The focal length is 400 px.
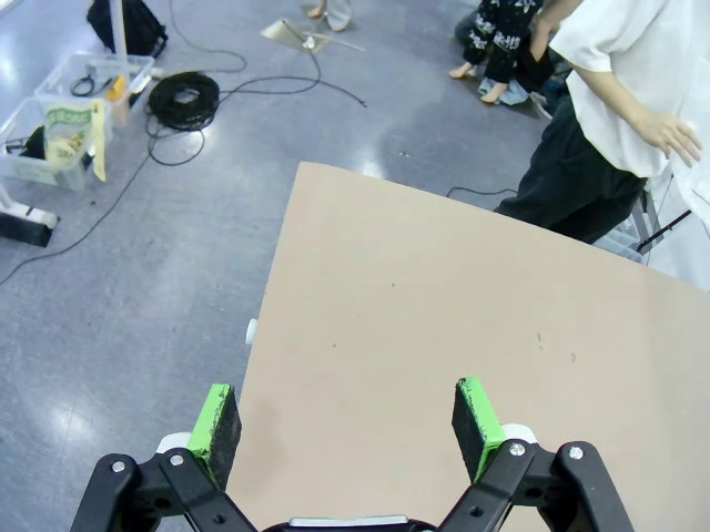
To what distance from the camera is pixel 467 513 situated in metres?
0.073

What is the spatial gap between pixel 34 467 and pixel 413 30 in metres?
3.241

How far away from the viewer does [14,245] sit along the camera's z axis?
4.126 ft

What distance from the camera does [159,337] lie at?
1.251 m

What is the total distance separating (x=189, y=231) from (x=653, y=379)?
58.26 inches

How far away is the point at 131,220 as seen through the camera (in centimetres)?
141.5

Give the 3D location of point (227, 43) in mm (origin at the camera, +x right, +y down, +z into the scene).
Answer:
(-691, -1339, 1996)

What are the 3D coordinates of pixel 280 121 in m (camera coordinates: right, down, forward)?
(-0.315, -0.719, 1.777)

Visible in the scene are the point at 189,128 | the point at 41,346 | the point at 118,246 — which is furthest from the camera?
the point at 189,128

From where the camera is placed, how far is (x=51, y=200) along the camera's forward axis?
1374mm

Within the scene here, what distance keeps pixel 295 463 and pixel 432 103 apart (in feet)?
7.051

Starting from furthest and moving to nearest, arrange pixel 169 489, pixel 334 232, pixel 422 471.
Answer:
pixel 334 232
pixel 422 471
pixel 169 489

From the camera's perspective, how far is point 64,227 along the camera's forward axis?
1.340 meters

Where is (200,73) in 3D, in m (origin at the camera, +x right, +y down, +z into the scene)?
(-0.770, -1.052, 1.829)

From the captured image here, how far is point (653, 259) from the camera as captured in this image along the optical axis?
1772 millimetres

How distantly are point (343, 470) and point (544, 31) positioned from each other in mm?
2582

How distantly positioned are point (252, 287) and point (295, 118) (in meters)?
0.891

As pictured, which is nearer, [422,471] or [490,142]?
[422,471]

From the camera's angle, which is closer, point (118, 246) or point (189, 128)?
point (118, 246)

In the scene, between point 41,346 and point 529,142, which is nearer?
point 41,346

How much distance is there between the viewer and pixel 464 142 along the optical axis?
78.03 inches

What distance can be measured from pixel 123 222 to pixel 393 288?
4.455 feet

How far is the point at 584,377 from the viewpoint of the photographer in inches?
17.39
